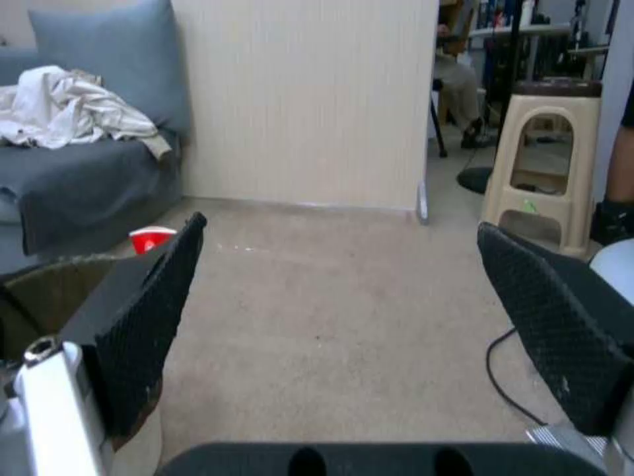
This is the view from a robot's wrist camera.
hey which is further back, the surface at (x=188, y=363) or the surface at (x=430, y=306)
The surface at (x=430, y=306)
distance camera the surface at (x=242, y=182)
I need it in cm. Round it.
About 160 centimetres
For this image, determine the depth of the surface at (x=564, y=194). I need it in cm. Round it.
About 116 centimetres
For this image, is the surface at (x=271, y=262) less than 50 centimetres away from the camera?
No
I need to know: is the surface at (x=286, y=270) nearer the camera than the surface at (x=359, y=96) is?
Yes
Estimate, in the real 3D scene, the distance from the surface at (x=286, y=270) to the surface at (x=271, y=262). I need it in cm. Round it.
About 7 centimetres
